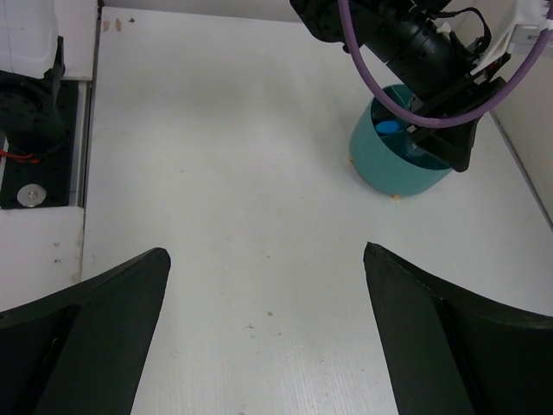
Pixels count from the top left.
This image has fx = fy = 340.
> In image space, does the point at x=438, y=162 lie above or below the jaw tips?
Above
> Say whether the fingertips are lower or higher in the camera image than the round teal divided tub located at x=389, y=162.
Lower
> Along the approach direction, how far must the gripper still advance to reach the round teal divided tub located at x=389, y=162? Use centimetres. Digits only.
25.1
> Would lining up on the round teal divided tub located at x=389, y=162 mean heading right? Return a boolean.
True
